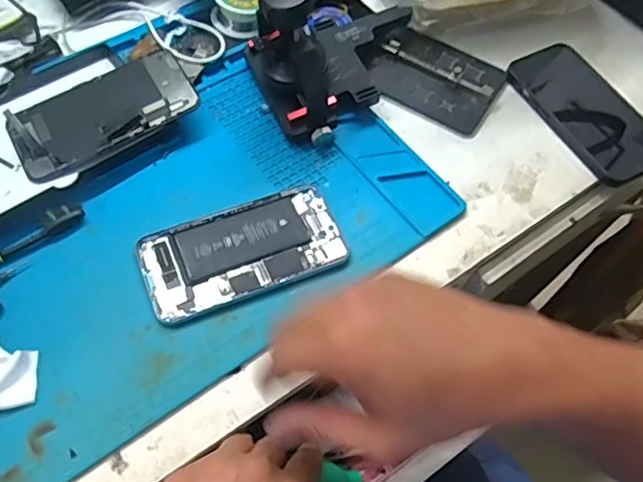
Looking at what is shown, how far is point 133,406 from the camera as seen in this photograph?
1.194 feet

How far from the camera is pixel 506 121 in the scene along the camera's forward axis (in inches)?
20.69

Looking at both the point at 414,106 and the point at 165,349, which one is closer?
the point at 165,349

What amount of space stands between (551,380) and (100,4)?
19.66 inches

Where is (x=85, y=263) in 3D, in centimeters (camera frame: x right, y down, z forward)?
(-17.2, 1.7, 40.8)

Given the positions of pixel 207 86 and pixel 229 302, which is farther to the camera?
pixel 207 86

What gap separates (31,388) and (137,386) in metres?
0.067

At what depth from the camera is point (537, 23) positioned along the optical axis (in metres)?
0.560

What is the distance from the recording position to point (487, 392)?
0.276 metres

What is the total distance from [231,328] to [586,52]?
1.411 ft

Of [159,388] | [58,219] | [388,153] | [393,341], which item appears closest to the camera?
[393,341]

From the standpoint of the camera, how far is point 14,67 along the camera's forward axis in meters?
0.478

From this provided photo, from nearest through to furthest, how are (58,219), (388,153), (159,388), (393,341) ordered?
1. (393,341)
2. (159,388)
3. (58,219)
4. (388,153)

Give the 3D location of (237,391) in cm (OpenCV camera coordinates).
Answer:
(-5.6, 10.0, 37.9)

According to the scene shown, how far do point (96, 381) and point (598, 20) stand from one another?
581 millimetres

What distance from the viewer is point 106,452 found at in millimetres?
350

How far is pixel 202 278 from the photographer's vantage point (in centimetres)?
40.9

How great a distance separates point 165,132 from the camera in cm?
47.0

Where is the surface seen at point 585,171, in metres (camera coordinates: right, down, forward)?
(0.225, -0.059, 0.501)

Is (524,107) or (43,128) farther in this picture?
(524,107)

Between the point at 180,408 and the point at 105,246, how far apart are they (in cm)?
13.3

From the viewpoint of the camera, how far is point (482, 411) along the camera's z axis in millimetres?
277

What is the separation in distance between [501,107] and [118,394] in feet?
1.330
